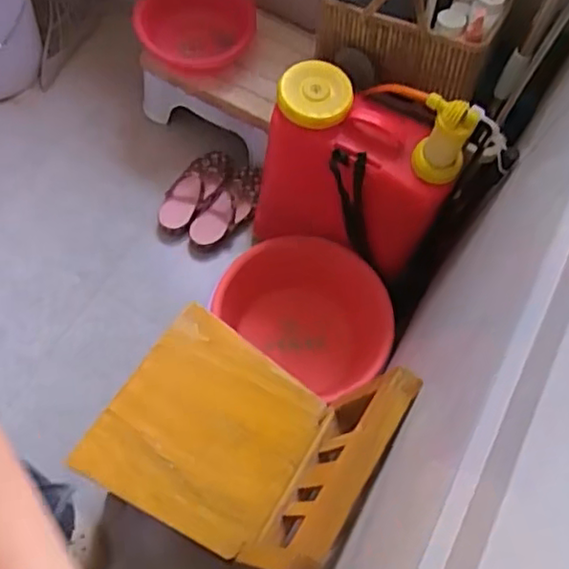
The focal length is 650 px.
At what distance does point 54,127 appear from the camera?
157.0 centimetres

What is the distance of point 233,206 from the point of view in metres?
1.386

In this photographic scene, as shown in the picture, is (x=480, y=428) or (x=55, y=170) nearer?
(x=480, y=428)

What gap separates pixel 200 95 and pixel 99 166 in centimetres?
32.9

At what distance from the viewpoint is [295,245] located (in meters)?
1.312

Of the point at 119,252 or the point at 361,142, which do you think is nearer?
the point at 361,142

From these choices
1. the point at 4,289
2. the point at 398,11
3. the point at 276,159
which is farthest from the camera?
the point at 4,289

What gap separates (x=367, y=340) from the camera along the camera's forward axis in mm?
1298

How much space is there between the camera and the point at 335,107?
1.095 m

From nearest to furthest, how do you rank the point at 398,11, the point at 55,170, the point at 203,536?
the point at 203,536
the point at 398,11
the point at 55,170

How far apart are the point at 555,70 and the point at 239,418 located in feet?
2.649

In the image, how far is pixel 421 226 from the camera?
3.877ft

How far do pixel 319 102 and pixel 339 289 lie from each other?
0.380m

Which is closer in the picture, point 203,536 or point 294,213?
point 203,536

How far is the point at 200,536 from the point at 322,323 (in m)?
0.525

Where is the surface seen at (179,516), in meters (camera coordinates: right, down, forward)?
(-0.150, 0.331, 0.933)

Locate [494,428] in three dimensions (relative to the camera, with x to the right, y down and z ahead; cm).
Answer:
(35.2, 24.2, 111.1)

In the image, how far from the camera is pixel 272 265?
4.395ft

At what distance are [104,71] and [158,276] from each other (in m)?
0.556

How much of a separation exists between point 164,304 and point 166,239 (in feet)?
0.536

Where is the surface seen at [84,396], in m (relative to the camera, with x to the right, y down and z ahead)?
(-0.393, 0.220, 1.277)

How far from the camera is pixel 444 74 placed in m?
1.119

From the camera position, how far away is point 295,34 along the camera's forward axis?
142.9cm
